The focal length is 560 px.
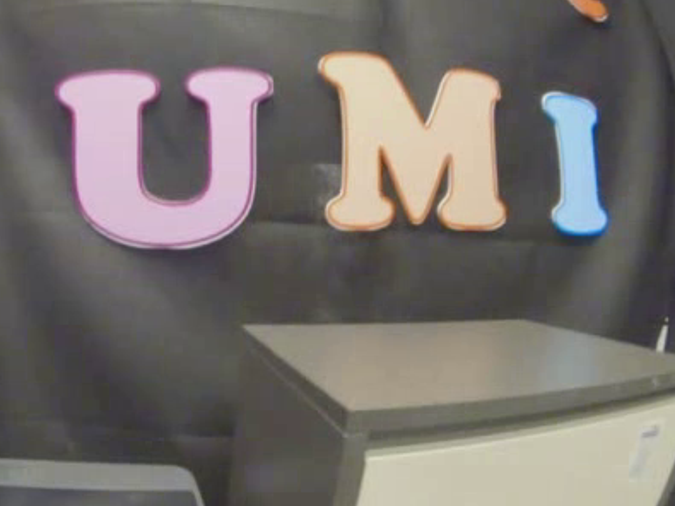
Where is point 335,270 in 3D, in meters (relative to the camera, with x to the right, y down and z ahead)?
(-0.001, 0.026, 0.740)

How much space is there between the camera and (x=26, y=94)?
2.029ft

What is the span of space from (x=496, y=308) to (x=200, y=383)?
0.445 metres

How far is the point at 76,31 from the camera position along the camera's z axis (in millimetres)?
636

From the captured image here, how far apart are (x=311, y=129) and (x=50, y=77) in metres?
0.350

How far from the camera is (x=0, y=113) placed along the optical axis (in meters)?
0.603

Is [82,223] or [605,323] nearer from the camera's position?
[82,223]

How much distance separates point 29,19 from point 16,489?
0.690 metres

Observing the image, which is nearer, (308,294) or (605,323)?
(308,294)

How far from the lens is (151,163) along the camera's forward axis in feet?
2.202

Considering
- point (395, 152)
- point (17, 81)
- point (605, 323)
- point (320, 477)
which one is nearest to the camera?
point (320, 477)

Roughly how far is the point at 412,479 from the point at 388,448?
0.030 m

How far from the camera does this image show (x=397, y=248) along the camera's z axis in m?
0.764

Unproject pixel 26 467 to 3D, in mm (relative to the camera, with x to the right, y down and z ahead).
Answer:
(-344, 288, 528)

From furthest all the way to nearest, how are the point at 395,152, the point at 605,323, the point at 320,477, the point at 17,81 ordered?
the point at 605,323
the point at 395,152
the point at 17,81
the point at 320,477

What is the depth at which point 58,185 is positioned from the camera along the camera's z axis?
0.635 m

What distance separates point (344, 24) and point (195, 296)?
0.485 meters

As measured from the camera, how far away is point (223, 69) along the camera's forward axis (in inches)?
27.28

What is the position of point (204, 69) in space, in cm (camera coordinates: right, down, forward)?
(-15.5, -27.8, 68.7)

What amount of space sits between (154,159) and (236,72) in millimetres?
174

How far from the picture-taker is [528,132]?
0.840m

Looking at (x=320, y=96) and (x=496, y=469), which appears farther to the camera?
(x=320, y=96)

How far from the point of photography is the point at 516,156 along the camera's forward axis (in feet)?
2.719
